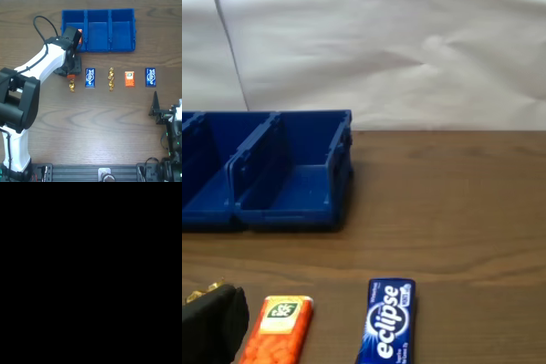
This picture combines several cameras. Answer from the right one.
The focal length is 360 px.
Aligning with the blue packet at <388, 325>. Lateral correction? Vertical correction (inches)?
left: 0.9; down: 5.6
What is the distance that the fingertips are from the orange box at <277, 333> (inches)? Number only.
8.3
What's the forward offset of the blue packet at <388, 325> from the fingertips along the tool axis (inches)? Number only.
4.1
